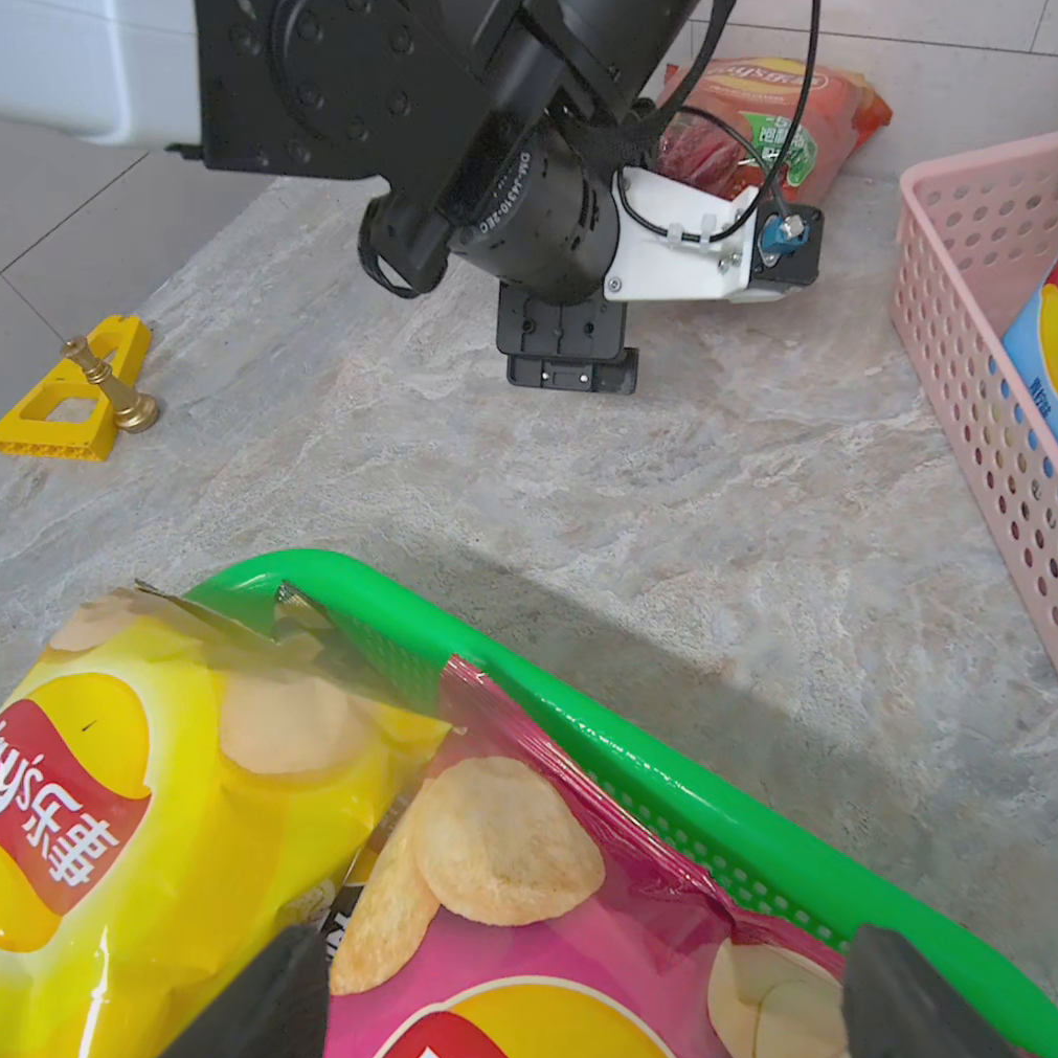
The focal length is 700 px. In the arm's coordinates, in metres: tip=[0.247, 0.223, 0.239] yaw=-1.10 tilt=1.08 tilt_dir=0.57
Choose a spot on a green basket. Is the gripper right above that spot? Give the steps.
Green basket: pixel (772, 864)
Going straight down, the gripper lands at: (657, 1010)
Error right in the image ≈ 0.034 m
Error up in the image ≈ 0.038 m
Image right, in the arm's axes = (cos(yaw), sin(yaw)) = (cos(-1.10), sin(-1.10)) = (0.454, -0.891)
Image up, in the arm's axes = (-sin(yaw), cos(yaw)) = (0.891, 0.454)
Move = error right × image right + error up × image up = 0.034 × (0.454, -0.891) + 0.038 × (0.891, 0.454) = (0.049, -0.013) m
Goal = tip + move = (0.247, 0.223) + (0.049, -0.013) = (0.296, 0.210) m
Distance to move = √(0.049² + (-0.013)²) = 0.051 m
Lined up (within 0.02 m)? 0.051 ≥ 0.02, so no
